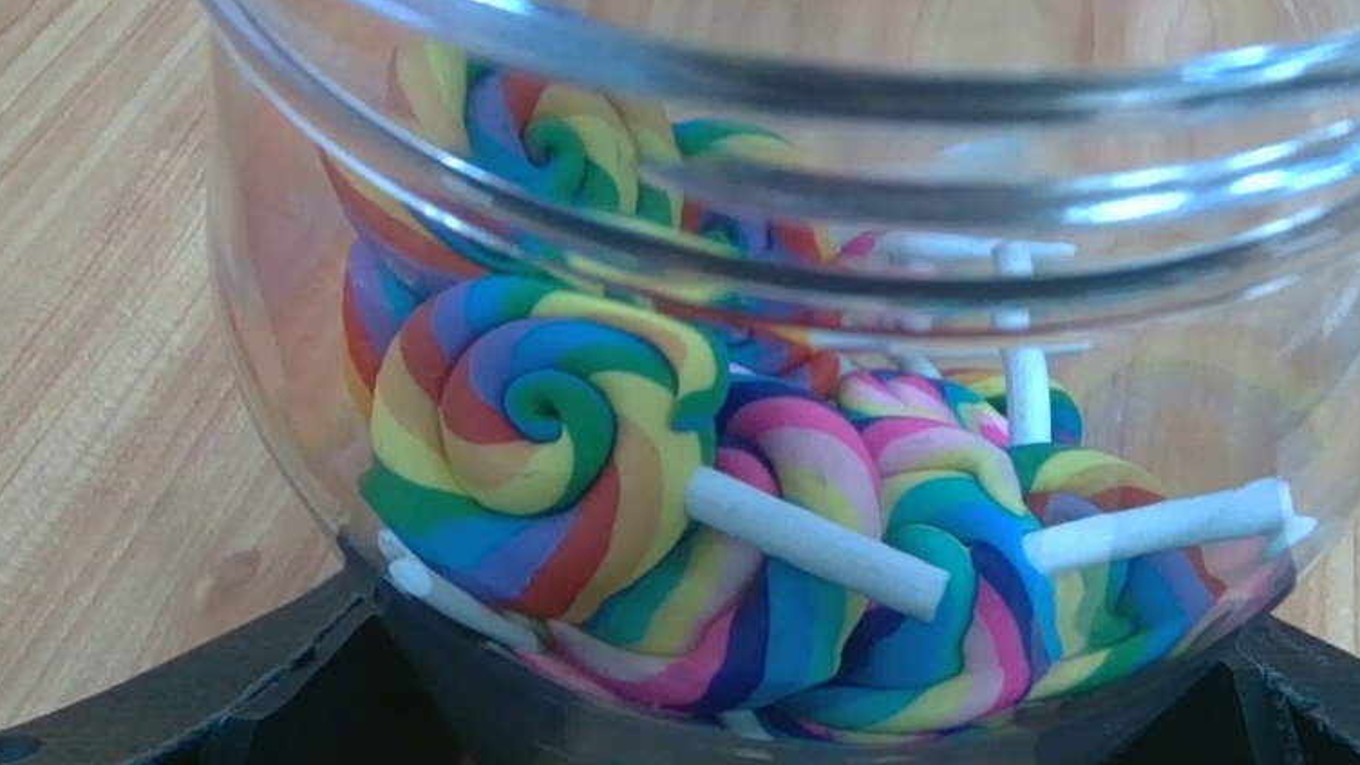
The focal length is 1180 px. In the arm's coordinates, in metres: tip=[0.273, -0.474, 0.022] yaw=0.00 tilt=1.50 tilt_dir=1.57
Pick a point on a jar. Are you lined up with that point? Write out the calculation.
Jar: at (749, 409)
Spot straight below the gripper: (781, 549)
Error right in the image ≈ -0.002 m
Error up in the image ≈ -0.025 m (measured parallel to the ground, though from here the point appears above the landing spot)
Image right, in the arm's axes = (cos(yaw), sin(yaw)) = (cos(0.00), sin(0.00)) = (1.000, 0.000)
Image up, in the arm's axes = (-sin(yaw), cos(yaw)) = (0.000, 1.000)
Move = error right · image right + error up · image up = -0.002 · (1.000, 0.000) + (-0.025) · (0.000, 1.000) = (-0.002, -0.025) m
Goal = tip + move = (0.273, -0.474) + (-0.002, -0.025) = (0.271, -0.499) m
Length of the move = √((-0.002)² + (-0.025)²) = 0.025 m
Lined up (within 0.02 m)? 0.025 ≥ 0.02, so no
